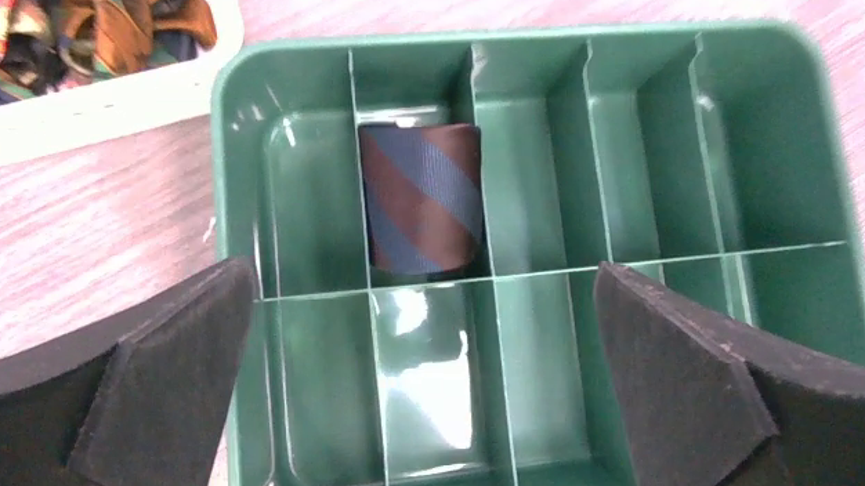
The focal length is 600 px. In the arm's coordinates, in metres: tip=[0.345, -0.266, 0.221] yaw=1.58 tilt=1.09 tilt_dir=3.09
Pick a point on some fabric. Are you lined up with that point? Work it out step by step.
Fabric: pixel (422, 159)
Where the gripper would land if it went straight down: (389, 305)
Gap right in the image ≈ 0.010 m
Gap up in the image ≈ 0.059 m
Image right, in the arm's axes = (cos(yaw), sin(yaw)) = (cos(1.58), sin(1.58)) = (-0.009, 1.000)
Image up, in the arm's axes = (-sin(yaw), cos(yaw)) = (-1.000, -0.009)
Move = gap right × image right + gap up × image up = 0.010 × (-0.009, 1.000) + 0.059 × (-1.000, -0.009) = (-0.059, 0.009) m
Target = tip + move = (0.345, -0.266) + (-0.059, 0.009) = (0.286, -0.257) m
Distance to move = √((-0.059)² + 0.009²) = 0.060 m
Lined up (within 0.02 m)? 0.060 ≥ 0.02, so no
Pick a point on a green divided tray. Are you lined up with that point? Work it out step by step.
Green divided tray: pixel (426, 420)
Where the gripper would land if it went straight down: (389, 305)
Gap right in the image ≈ 0.021 m
Gap up in the image ≈ -0.064 m
Image right, in the arm's axes = (cos(yaw), sin(yaw)) = (cos(1.58), sin(1.58)) = (-0.009, 1.000)
Image up, in the arm's axes = (-sin(yaw), cos(yaw)) = (-1.000, -0.009)
Move = gap right × image right + gap up × image up = 0.021 × (-0.009, 1.000) + (-0.064) × (-1.000, -0.009) = (0.064, 0.022) m
Target = tip + move = (0.345, -0.266) + (0.064, 0.022) = (0.409, -0.244) m
Distance to move = √(0.064² + 0.022²) = 0.068 m
Lined up (within 0.02 m)? 0.068 ≥ 0.02, so no
